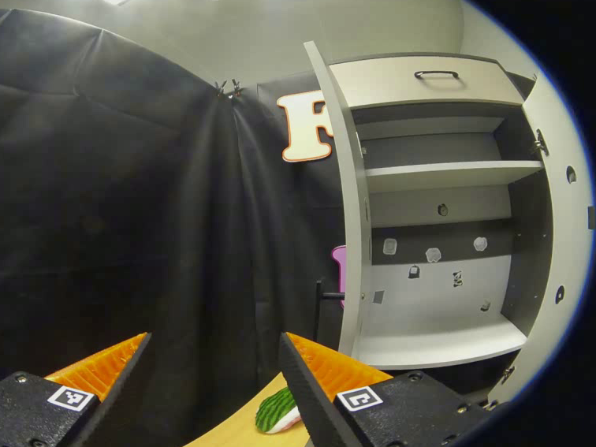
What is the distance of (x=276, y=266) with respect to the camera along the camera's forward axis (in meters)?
0.96

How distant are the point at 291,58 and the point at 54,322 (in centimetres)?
134.8

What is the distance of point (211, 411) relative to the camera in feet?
1.83

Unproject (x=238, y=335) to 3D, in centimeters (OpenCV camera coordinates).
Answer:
(-17.8, 43.1, 76.1)

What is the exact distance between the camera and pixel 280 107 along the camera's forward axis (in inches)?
36.75

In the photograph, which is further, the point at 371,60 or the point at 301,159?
the point at 301,159

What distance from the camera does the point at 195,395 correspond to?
51.3 cm

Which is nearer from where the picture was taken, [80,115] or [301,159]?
[80,115]

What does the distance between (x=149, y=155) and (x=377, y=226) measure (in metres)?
0.68

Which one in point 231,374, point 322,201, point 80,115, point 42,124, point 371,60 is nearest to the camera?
point 42,124

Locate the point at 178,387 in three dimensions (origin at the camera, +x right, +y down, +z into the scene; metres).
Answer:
(-0.263, 0.485, 0.465)

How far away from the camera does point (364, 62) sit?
0.50 meters

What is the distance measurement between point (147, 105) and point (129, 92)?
0.06m

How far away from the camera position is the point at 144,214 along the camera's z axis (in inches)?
18.16

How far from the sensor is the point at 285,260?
954 mm

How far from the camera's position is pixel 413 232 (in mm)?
740

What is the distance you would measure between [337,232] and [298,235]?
0.14 meters

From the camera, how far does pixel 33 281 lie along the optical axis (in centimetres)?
21.1

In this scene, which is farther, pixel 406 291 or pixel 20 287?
pixel 406 291

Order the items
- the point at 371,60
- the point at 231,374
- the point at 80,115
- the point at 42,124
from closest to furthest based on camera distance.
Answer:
1. the point at 42,124
2. the point at 80,115
3. the point at 371,60
4. the point at 231,374

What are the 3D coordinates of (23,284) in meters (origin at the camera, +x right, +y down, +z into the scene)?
(-0.389, 0.107, 0.191)

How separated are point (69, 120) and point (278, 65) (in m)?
0.99

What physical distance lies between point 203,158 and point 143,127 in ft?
0.79
